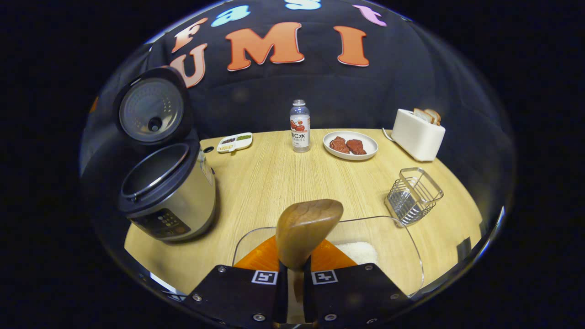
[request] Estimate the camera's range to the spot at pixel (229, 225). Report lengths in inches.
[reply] 10.3in.
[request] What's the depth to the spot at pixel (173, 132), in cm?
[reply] 25.4cm.
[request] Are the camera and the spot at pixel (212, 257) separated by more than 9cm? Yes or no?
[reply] Yes.
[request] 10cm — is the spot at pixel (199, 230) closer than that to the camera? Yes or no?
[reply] No.
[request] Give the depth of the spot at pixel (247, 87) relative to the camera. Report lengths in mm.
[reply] 560mm.
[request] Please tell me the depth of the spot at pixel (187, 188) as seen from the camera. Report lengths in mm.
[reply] 182mm.
